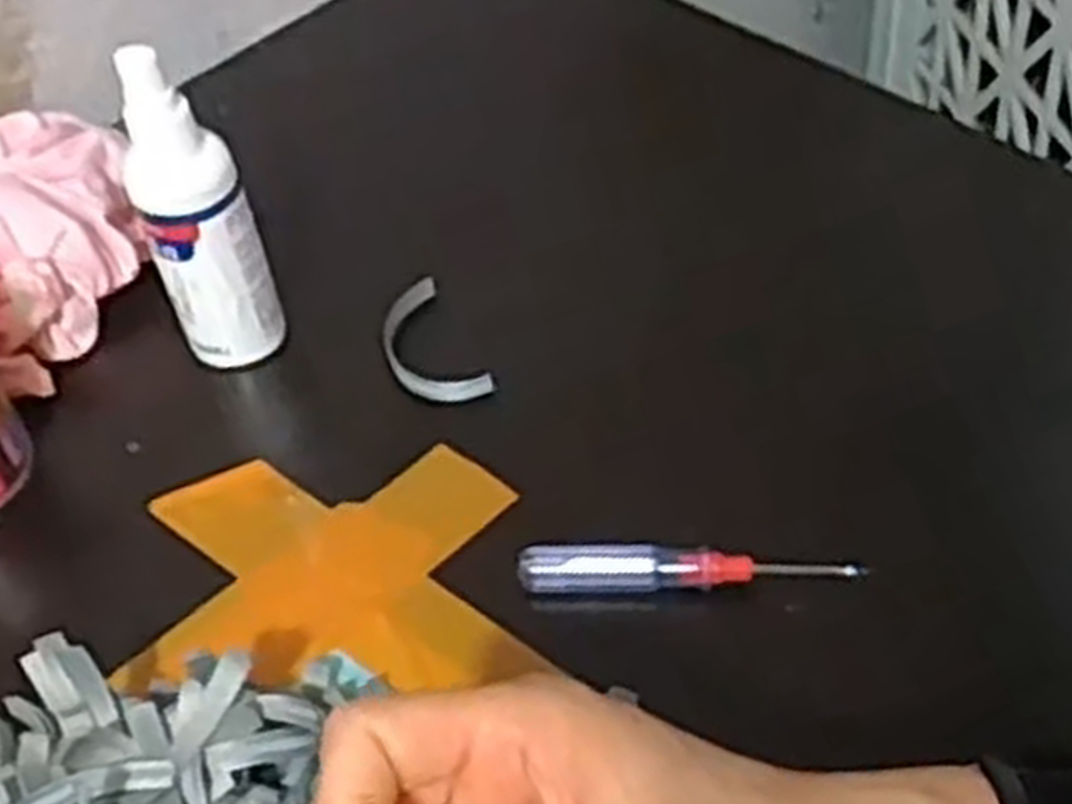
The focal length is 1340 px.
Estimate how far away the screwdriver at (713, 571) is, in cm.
47.6
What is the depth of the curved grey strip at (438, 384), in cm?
55.0
